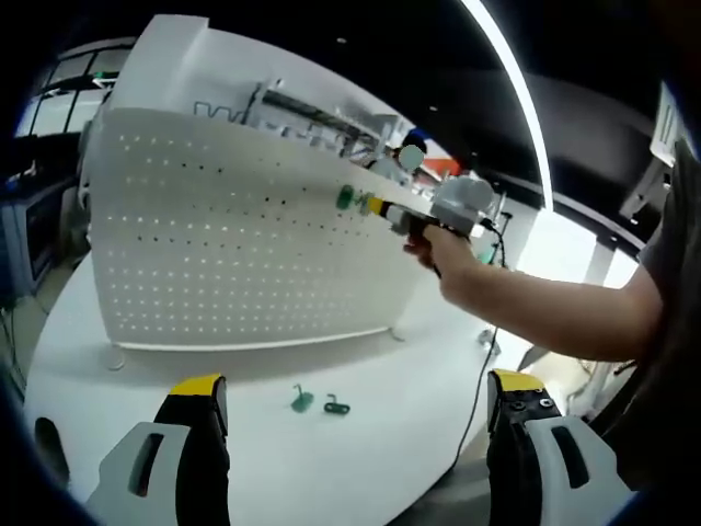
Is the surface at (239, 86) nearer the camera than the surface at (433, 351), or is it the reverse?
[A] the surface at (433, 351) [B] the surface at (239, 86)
A
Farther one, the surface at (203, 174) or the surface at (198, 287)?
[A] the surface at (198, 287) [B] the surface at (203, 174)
A
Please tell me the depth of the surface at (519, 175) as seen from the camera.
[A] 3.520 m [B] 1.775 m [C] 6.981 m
A
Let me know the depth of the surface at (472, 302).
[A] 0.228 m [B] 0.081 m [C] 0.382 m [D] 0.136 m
A
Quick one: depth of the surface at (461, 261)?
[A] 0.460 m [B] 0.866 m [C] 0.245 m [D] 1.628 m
C
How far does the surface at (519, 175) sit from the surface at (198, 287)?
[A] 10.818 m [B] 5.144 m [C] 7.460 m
B
